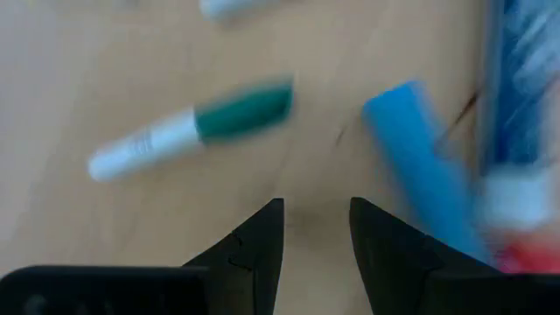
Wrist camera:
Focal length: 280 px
Looking at this photo, what's the depth of the surface at (202,76)?
[A] 0.114 metres
[B] 0.056 metres
Answer: [A]
Estimate how far from the lens the surface at (136,93) is.
[A] 0.117 metres
[B] 0.241 metres
[C] 0.028 metres
[D] 0.057 metres
Answer: [A]
what depth is the surface at (465,248) at
[A] 0.053 metres
[B] 0.101 metres
Answer: [B]
Find the depth of the surface at (288,156).
[A] 0.236 metres
[B] 0.053 metres
[C] 0.112 metres
Answer: [C]
Q: distance between the surface at (202,76) and the surface at (472,45)?
[A] 0.066 metres
[B] 0.104 metres
Answer: [B]
What is the Euclidean distance between the surface at (136,93) and the surface at (203,155)?
[A] 0.157 metres
[B] 0.315 metres
[C] 0.039 metres
[D] 0.078 metres
Answer: [C]
